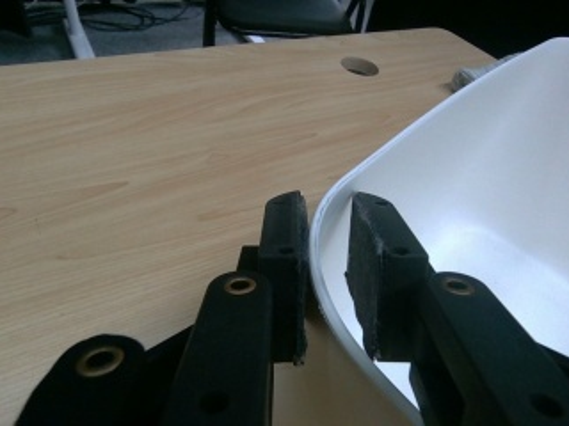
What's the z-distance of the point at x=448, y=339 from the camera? 60 millimetres
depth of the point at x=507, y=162 252 millimetres
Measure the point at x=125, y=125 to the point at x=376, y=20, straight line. 1254 millimetres
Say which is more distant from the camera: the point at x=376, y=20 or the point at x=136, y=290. the point at x=376, y=20
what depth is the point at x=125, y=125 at 336 millimetres
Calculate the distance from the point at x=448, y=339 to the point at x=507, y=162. 234 millimetres
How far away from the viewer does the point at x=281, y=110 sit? 389 millimetres
